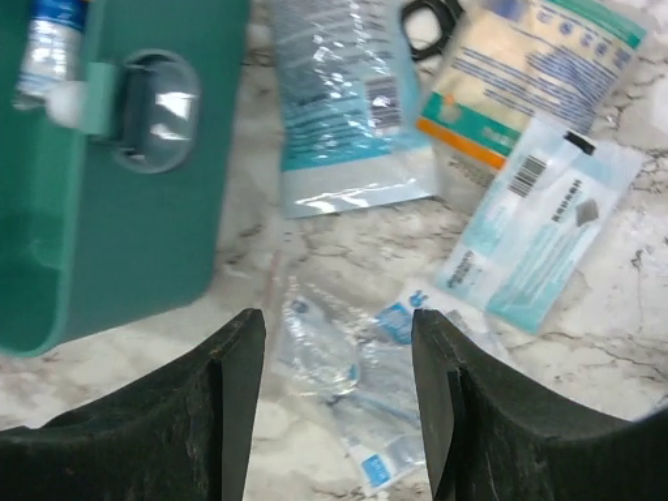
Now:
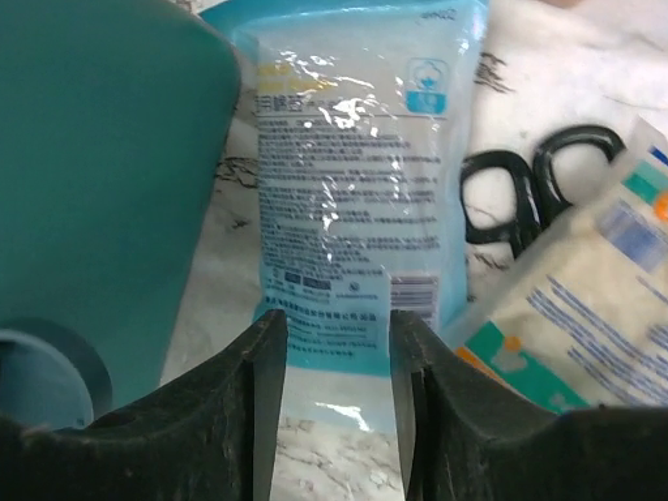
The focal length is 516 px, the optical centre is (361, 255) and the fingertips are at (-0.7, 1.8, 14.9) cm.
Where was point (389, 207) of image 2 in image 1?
[355, 34]
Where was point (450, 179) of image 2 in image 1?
[392, 17]
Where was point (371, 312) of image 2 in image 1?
[357, 108]
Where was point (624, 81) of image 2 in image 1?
out of view
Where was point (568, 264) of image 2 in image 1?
[470, 35]
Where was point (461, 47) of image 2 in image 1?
out of view
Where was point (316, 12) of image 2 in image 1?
out of view
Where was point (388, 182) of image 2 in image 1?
[351, 18]
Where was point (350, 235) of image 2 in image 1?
[334, 58]
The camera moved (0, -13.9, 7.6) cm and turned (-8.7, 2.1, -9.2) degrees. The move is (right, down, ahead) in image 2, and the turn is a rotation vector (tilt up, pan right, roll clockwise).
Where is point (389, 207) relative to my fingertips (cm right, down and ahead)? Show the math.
In image 1: (355, 34)
Lens distortion: small
With the camera's turn undone = (355, 34) rotated by (8.7, -2.1, 9.2) degrees = (380, -65)
Parallax in y = -65 - 207 = -272 px
Pixels from centre = -65 - 255 = -320 px
Depth = (focal length * move down - pixels from centre * move ahead) / parallax = (516 * (-13.9) - (-320) * 7.6) / (-272) = (-7172.4 - (-2432)) / (-272) = -4740.4 / (-272) = 17.4 cm
Right of the camera = (x - centre x) * depth / focal length = (389 - 361) * 17.4 / 516 = 0.9 cm
Down from the camera = (y - centre y) * depth / focal length = (207 - 255) * 17.4 / 516 = -1.6 cm
From the fingertips = (right, down, depth) - fingertips = (0.9, -1.6, 17.4) - (-0.7, 1.8, 14.9) = (1.6, -3.4, 2.5) cm
Between the fingers? no
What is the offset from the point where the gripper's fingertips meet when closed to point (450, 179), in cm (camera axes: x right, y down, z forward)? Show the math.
In image 1: (392, 17)
Lens distortion: small
With the camera's turn undone = (392, 17) rotated by (8.7, -2.1, 9.2) degrees = (422, -77)
Parallax in y = -77 - 179 = -256 px
Pixels from centre = -77 - 255 = -332 px
Depth = (focal length * move down - pixels from centre * move ahead) / parallax = (516 * (-13.9) - (-332) * 7.6) / (-256) = (-7172.4 - (-2523.2)) / (-256) = -4649.2 / (-256) = 18.2 cm
Right of the camera = (x - centre x) * depth / focal length = (450 - 361) * 18.2 / 516 = 3.1 cm
Down from the camera = (y - centre y) * depth / focal length = (179 - 255) * 18.2 / 516 = -2.7 cm
From the fingertips = (right, down, depth) - fingertips = (3.1, -2.7, 18.2) - (-0.7, 1.8, 14.9) = (3.8, -4.5, 3.3) cm
Between the fingers? no
